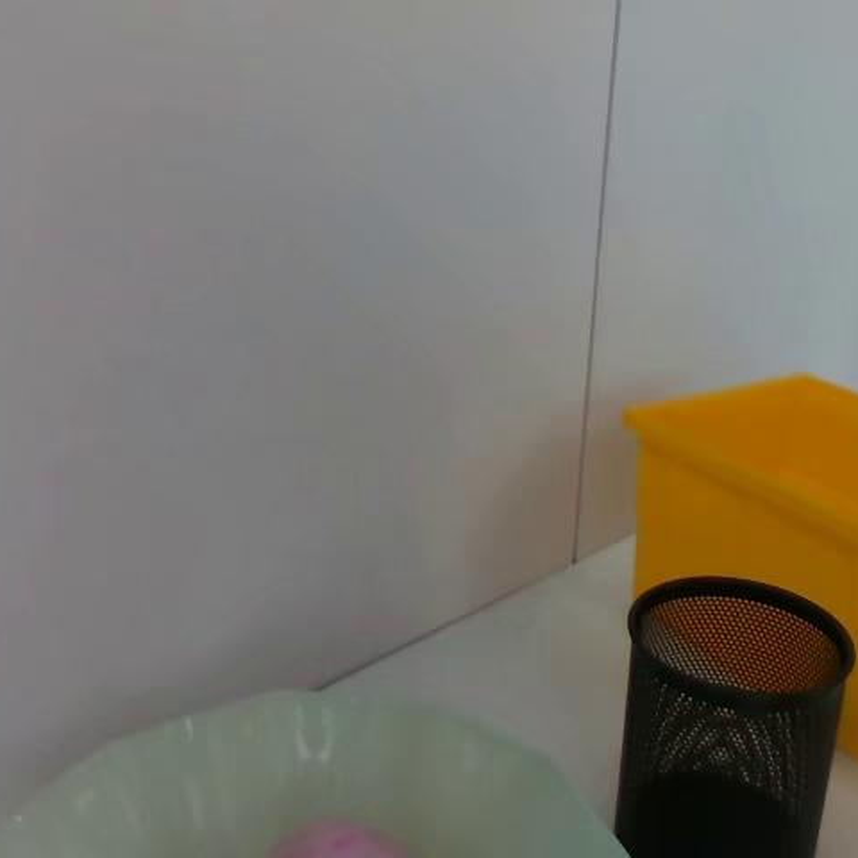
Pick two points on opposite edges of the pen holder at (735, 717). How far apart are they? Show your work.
Actual size ≈ 7.6 cm
Opposite edges: (627, 713), (839, 728)
Size in pixels = √((839 − 627)² + (728 − 713)²) = 213 px
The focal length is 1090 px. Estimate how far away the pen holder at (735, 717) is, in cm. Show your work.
Depth = focal length × actual size ÷ size in pixels = 1090 × 7.6 ÷ 213 = 38.9 cm
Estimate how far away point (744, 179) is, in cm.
67.4
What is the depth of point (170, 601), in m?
0.450
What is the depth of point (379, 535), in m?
0.530
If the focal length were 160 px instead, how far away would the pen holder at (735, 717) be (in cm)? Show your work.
Depth = focal length × actual size ÷ size in pixels = 160 × 7.6 ÷ 213 = 5.7 cm
